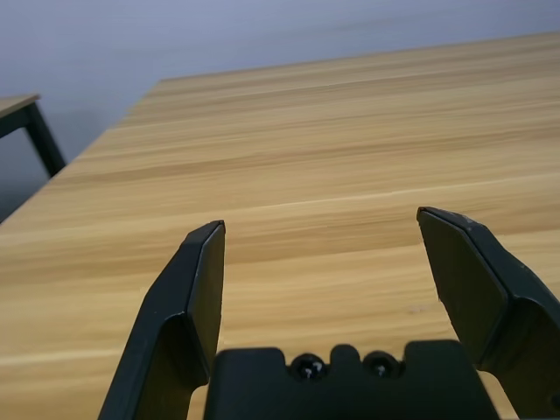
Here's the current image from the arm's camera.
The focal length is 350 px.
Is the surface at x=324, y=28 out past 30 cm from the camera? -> yes
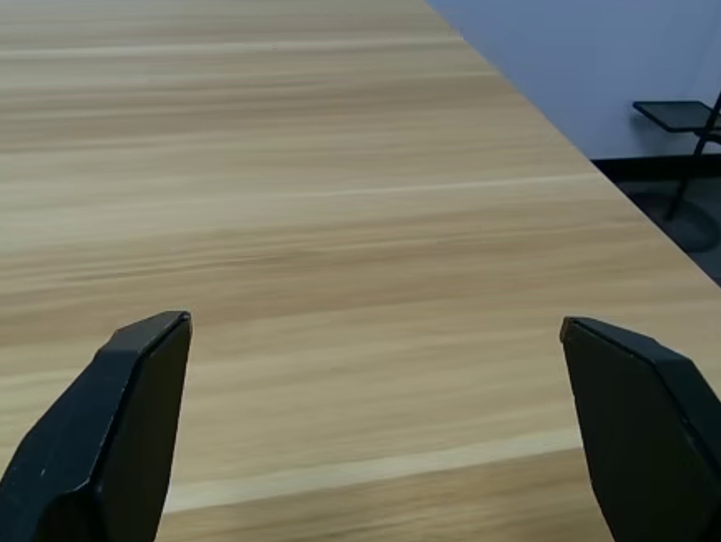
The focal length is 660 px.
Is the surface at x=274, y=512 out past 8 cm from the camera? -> yes
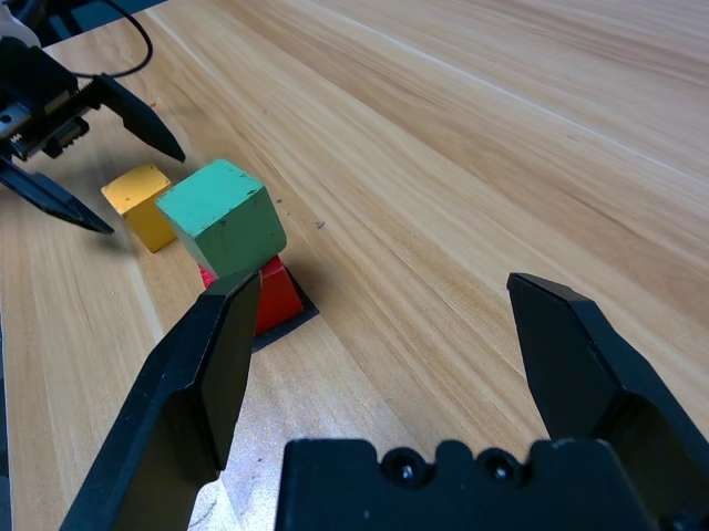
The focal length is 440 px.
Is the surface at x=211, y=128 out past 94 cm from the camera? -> no
